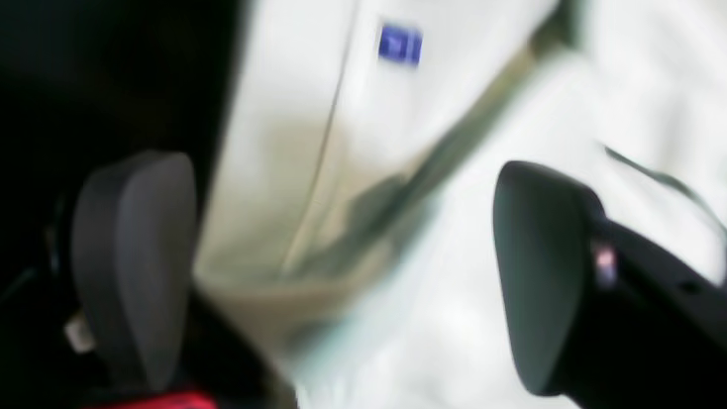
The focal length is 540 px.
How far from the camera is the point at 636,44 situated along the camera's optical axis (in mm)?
222

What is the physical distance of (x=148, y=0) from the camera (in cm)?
17.3

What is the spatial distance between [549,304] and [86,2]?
0.16m

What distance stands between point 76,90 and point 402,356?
0.14 metres

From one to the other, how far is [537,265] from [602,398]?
0.071ft

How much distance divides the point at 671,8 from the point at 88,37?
8.47 inches

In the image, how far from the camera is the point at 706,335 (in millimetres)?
61

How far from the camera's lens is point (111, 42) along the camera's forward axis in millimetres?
173

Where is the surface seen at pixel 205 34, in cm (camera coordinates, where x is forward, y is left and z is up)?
(18.0, 5.2, 5.6)

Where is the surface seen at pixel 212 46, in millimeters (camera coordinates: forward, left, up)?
(181, 50, 52)

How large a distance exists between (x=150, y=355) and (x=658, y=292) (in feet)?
0.24

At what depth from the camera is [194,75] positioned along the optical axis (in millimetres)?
181

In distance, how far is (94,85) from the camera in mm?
174

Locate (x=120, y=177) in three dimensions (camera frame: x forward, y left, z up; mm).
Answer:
(79, 36, 4)

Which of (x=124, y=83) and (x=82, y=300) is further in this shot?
(x=124, y=83)

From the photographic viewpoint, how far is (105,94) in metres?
0.17

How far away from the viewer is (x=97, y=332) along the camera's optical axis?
7.4 cm

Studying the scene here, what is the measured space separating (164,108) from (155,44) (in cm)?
2.0

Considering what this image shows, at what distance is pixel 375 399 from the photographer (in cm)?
21.2
